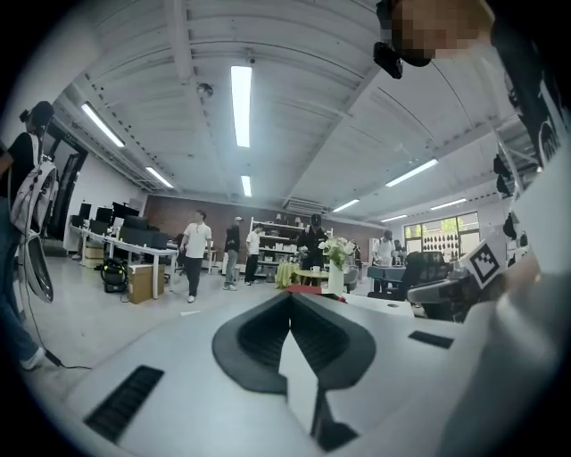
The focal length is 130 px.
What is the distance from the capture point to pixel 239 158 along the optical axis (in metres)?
2.727

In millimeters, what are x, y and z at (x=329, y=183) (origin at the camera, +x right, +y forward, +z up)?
(1160, 3515, 1221)

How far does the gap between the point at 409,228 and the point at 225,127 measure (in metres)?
7.399

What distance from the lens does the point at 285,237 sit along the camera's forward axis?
4.563 metres

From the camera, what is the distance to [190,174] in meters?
3.311

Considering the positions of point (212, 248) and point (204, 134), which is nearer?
point (204, 134)

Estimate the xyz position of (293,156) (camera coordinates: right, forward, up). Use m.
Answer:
(0.118, 2.608, 1.480)

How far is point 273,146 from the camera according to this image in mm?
2348

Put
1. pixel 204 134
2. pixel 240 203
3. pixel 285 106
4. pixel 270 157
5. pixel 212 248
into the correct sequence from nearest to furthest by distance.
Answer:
pixel 285 106 < pixel 204 134 < pixel 270 157 < pixel 212 248 < pixel 240 203

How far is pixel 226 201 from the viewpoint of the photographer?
4.581m

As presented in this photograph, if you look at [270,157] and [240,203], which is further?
[240,203]

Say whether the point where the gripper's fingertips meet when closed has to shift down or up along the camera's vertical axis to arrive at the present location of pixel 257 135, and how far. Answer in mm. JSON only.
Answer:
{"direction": "up", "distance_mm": 1680}

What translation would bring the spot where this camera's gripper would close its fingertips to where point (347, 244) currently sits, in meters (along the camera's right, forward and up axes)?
(0.260, 0.460, -0.020)

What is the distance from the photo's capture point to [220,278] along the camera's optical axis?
3.375m

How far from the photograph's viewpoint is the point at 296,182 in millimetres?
3371

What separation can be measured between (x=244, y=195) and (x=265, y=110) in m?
3.457

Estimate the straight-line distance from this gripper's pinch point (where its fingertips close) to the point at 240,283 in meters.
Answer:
3.674

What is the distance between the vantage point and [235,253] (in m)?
2.815

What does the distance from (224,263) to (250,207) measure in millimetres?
2146

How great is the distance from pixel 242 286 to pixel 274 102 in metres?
3.682

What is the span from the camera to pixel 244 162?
2.881m

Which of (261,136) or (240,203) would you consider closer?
(261,136)

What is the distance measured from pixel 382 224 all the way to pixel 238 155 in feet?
21.394

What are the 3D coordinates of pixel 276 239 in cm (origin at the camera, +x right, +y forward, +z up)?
(-39.0, 462.5, -41.1)

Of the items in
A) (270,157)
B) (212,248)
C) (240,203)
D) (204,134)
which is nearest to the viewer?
(204,134)

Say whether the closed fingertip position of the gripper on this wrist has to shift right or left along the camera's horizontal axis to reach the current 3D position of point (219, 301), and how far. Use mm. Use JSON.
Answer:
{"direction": "left", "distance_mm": 1175}

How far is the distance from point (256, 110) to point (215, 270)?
4236mm
